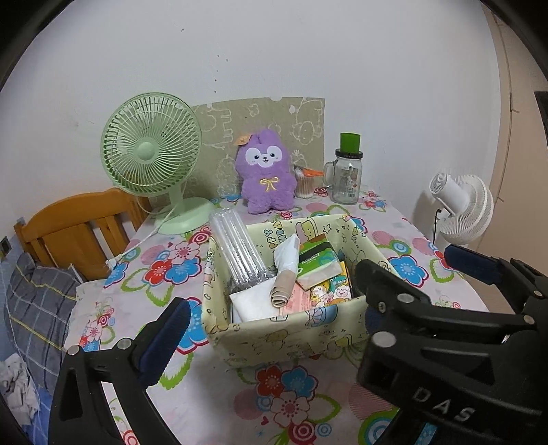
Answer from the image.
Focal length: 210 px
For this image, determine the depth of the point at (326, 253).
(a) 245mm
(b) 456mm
a

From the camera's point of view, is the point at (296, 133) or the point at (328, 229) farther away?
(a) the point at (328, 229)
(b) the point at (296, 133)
b

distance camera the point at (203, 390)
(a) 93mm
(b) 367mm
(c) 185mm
c

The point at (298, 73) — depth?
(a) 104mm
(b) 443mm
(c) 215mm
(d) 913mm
b

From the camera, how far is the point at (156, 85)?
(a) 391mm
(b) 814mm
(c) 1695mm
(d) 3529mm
a

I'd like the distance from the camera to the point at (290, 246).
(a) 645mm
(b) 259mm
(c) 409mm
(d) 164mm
b

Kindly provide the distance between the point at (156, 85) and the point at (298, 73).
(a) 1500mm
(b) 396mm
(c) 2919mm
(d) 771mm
b

